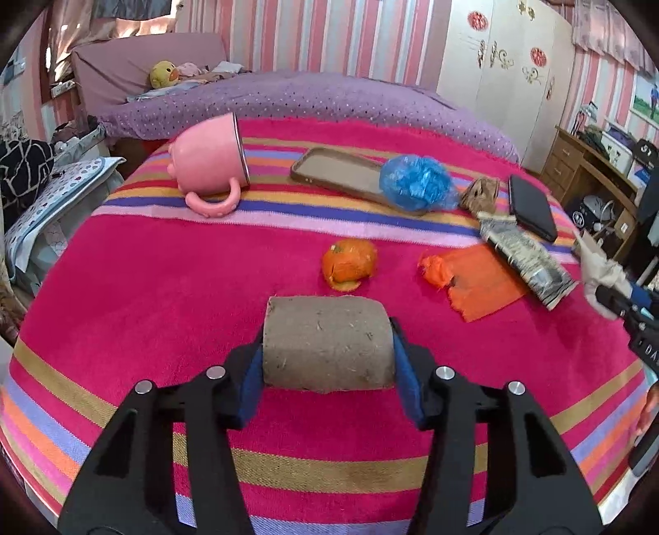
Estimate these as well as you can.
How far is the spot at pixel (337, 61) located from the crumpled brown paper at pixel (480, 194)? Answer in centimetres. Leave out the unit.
274.7
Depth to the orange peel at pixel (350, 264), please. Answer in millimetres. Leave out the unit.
158
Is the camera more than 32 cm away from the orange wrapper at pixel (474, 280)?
No
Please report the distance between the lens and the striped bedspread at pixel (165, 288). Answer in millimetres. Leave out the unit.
145
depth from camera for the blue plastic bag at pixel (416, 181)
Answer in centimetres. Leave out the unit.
19.8
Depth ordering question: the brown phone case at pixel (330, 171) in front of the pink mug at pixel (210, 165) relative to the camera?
No
